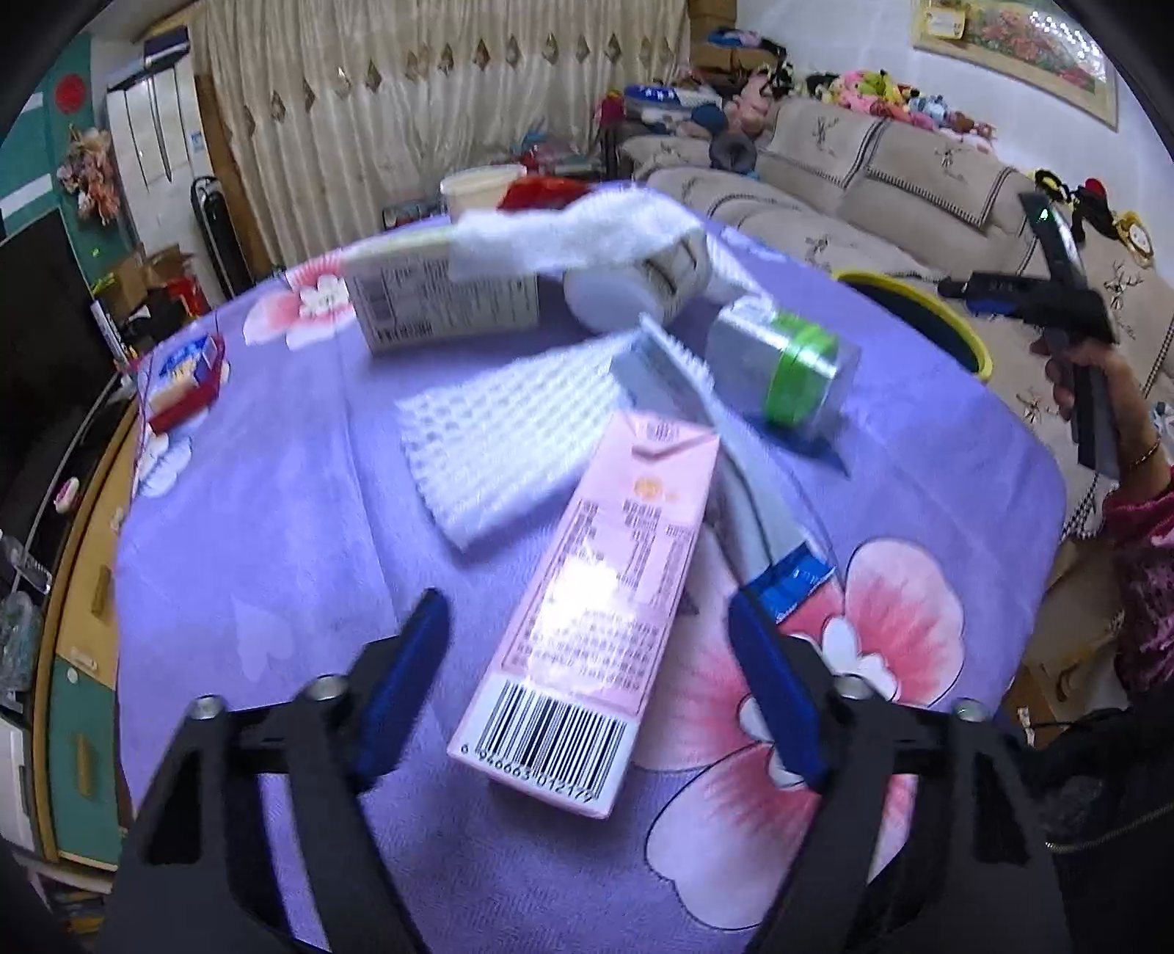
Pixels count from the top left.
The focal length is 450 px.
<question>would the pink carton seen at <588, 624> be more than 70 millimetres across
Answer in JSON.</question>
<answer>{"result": false}</answer>
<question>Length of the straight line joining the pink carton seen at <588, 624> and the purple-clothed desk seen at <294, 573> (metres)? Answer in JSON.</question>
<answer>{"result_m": 0.143}</answer>
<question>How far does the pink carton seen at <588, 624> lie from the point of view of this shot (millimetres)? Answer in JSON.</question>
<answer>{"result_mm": 106}</answer>
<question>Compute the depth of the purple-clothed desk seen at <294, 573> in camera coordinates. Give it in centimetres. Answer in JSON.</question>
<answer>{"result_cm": 16.8}</answer>
